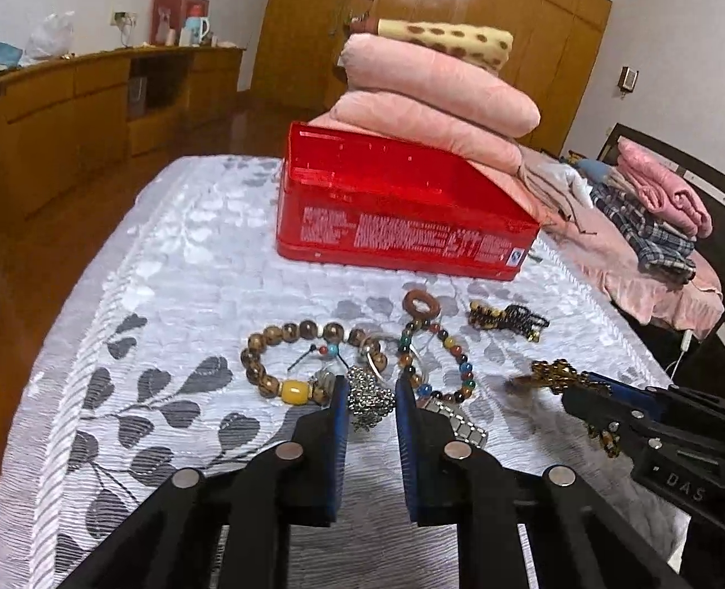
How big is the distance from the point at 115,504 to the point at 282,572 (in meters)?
0.12

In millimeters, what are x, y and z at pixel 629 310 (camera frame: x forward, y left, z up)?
(918, -922, -52)

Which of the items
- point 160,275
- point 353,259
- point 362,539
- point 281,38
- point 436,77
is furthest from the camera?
point 281,38

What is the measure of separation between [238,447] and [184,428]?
3.0cm

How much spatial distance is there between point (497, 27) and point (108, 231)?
11.393ft

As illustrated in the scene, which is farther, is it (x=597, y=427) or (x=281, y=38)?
(x=281, y=38)

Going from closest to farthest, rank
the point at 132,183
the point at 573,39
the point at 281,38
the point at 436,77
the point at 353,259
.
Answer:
the point at 353,259 < the point at 436,77 < the point at 132,183 < the point at 573,39 < the point at 281,38

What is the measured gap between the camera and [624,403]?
128mm

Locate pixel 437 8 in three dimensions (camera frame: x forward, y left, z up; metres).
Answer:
(2.312, -0.678, 2.687)

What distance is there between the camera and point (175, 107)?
5.574 ft

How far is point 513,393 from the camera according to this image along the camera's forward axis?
21.4 cm

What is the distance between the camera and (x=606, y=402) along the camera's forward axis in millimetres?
137

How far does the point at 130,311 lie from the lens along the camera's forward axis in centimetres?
18.9

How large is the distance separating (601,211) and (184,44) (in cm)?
246.2

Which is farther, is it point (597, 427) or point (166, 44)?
point (166, 44)

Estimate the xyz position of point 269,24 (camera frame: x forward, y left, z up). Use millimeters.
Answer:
(2881, 1078, 3050)

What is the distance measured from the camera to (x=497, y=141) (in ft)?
3.15

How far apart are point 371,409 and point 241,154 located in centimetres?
200.7

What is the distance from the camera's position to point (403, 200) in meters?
0.26

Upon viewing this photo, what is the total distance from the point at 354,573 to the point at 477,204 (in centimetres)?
41.9

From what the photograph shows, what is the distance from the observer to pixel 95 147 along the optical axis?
1.14 meters

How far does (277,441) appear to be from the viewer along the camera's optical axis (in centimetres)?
15.3

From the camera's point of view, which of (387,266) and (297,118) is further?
(297,118)
